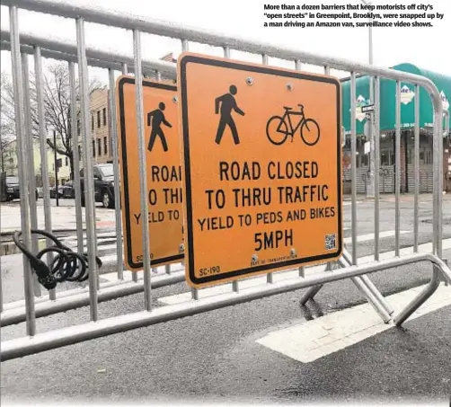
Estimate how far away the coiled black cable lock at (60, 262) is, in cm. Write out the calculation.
Edge pixels: (15, 232), (87, 278)
Real span ≈ 38.0 cm
Span in pixels = √((87 - 15)² + (278 - 232)²) = 85 px
Focal length ≈ 470 px
Distance from the camera = focal length · real span / span in pixels = 470 · 38.0 / 85 = 210.1 cm
